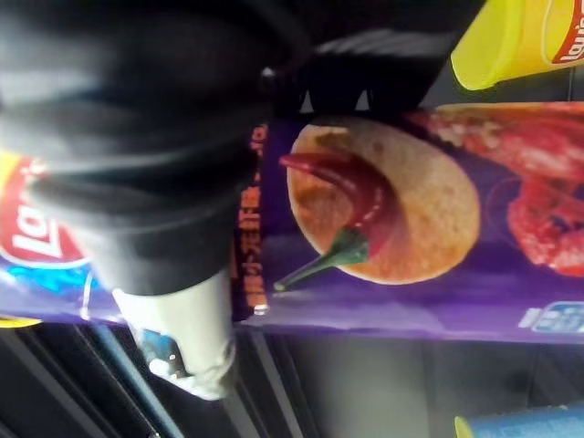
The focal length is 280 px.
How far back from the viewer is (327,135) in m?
0.080

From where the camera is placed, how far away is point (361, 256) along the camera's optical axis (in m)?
0.076

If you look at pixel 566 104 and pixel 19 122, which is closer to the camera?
pixel 19 122

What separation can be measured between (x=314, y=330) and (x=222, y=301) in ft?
0.102

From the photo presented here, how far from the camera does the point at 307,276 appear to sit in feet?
0.257

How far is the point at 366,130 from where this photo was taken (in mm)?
80

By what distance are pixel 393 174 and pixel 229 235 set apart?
4.9cm

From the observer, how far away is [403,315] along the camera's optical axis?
0.079 m

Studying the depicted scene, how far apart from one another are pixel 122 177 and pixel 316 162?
48 mm

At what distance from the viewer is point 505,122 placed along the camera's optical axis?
0.077m

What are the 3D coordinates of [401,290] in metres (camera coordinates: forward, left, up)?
(0.078, -0.033, -0.017)

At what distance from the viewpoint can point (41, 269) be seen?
0.275 ft

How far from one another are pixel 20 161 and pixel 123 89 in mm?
66

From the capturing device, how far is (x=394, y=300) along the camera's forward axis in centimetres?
7.8

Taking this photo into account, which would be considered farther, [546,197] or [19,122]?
[546,197]

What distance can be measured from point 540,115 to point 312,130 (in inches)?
2.57

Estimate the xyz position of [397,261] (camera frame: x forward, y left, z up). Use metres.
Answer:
(0.077, -0.031, -0.009)

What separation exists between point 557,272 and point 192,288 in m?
0.094

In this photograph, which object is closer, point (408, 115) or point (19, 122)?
point (19, 122)

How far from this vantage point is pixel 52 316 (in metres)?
0.090

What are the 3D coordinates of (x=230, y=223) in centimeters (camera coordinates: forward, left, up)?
(6.5, 1.3, 0.2)
